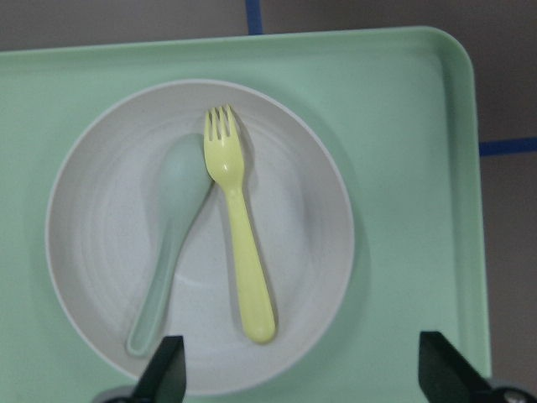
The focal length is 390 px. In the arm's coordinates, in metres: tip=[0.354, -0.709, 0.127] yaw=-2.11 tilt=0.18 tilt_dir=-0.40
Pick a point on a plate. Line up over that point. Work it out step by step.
Plate: pixel (312, 243)
Where the gripper would land: (293, 296)
Offset right in the image ≈ 0.014 m
Offset up in the image ≈ 0.037 m
Image right, in the arm's axes = (cos(yaw), sin(yaw)) = (cos(-2.11), sin(-2.11)) = (-0.513, -0.858)
Image up, in the arm's axes = (-sin(yaw), cos(yaw)) = (0.858, -0.513)
Move = offset right * image right + offset up * image up = 0.014 * (-0.513, -0.858) + 0.037 * (0.858, -0.513) = (0.025, -0.031) m
Goal = tip + move = (0.354, -0.709) + (0.025, -0.031) = (0.379, -0.740) m
Distance to move = sqrt(0.025^2 + (-0.031)^2) = 0.040 m
Lined up before the move (within 0.02 m)? 0.040 >= 0.02, so no
